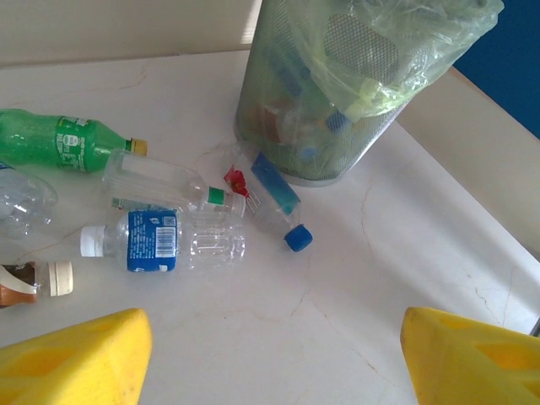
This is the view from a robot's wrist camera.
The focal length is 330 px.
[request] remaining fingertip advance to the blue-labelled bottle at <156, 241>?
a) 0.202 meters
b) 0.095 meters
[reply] a) 0.202 meters
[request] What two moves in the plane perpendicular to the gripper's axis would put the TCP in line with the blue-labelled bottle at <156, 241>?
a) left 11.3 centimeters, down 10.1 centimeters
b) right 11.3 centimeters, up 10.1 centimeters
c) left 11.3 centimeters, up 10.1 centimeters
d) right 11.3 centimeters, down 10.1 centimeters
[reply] a) left 11.3 centimeters, down 10.1 centimeters
